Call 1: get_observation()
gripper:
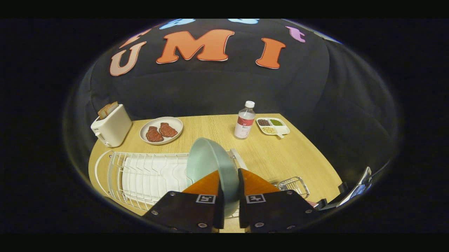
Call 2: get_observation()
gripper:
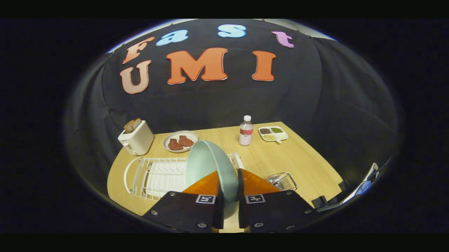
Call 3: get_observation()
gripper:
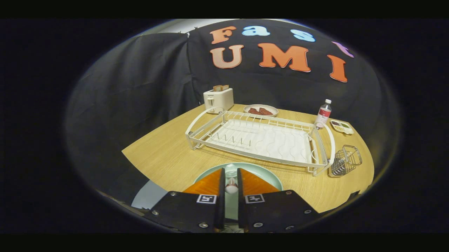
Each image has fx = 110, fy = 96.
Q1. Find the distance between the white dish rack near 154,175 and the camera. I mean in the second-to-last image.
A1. approximately 38.4 cm

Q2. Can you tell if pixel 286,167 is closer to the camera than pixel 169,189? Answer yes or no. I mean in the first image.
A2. no

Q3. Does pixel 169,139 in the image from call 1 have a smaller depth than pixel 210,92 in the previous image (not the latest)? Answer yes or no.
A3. yes

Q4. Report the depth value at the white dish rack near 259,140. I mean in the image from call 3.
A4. approximately 41.4 cm

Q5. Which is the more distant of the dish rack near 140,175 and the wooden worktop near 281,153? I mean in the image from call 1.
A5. the wooden worktop

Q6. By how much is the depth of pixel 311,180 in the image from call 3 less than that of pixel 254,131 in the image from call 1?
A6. 28.9 cm

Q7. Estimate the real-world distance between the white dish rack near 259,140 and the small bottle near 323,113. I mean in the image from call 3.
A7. approximately 36.4 cm

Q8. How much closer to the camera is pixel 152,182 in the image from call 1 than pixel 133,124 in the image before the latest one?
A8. 20.6 cm

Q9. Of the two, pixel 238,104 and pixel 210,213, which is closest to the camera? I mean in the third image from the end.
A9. pixel 210,213

